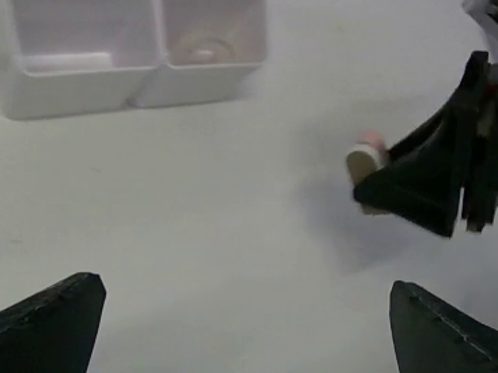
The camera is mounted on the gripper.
**How far should the hand move laterally to line up with the white box seen at (110, 2)?
A. left: 0.096 meters
B. right: 0.096 meters**
A

**What forward distance along the gripper's pointing direction separates the fingertips from the white box seen at (110, 2)?
A. 0.129 meters
B. 0.253 meters
C. 0.979 meters
D. 0.498 meters**
B

